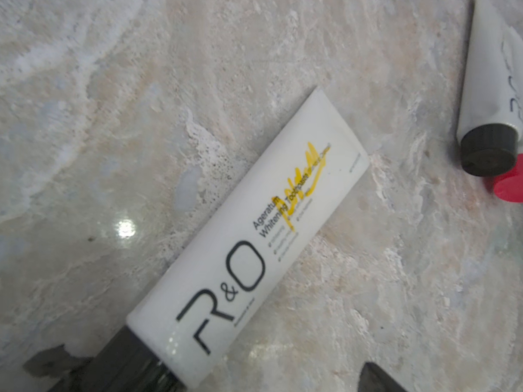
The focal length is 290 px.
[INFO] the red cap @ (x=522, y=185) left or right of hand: right
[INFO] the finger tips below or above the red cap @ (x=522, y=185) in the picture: below
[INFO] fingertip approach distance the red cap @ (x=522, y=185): 5 inches
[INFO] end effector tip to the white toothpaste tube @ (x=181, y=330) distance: 1 inch
